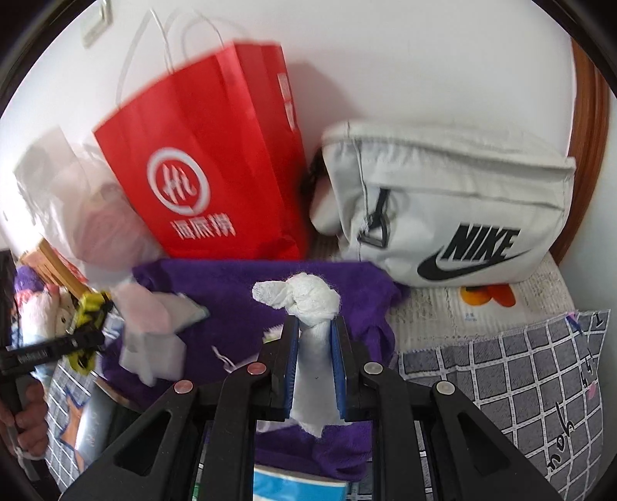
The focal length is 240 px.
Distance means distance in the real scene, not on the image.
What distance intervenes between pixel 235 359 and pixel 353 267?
163mm

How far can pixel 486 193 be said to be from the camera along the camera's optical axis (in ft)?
0.578

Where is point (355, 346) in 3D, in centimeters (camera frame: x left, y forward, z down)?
(-1.8, 9.6, 3.6)

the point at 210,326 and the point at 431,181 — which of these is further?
the point at 210,326

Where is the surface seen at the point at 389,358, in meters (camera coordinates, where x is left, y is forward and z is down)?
(-0.071, 0.200, 0.090)

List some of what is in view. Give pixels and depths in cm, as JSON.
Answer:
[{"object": "knotted white cloth", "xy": [304, 298], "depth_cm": 11.7}, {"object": "purple cloth", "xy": [239, 285], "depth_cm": 29.7}, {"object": "white Nike bag", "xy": [443, 208], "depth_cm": 19.2}, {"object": "white rag", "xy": [154, 331], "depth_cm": 19.6}]

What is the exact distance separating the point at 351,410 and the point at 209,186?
234 millimetres

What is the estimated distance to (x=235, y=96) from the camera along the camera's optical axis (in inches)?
6.07

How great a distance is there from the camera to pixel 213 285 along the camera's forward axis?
0.306 m

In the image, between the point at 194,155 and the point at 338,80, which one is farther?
the point at 338,80

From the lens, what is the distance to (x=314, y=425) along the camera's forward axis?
0.097 metres

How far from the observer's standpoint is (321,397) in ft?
0.327

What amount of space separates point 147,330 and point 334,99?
0.339 m

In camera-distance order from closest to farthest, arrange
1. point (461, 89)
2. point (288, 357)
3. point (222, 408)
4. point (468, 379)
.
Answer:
point (222, 408) < point (288, 357) < point (468, 379) < point (461, 89)

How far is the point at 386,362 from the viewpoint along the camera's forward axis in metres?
0.197

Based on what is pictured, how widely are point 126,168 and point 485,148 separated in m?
0.398

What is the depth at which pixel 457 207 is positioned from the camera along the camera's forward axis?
0.188 m

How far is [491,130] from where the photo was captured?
23.1 cm
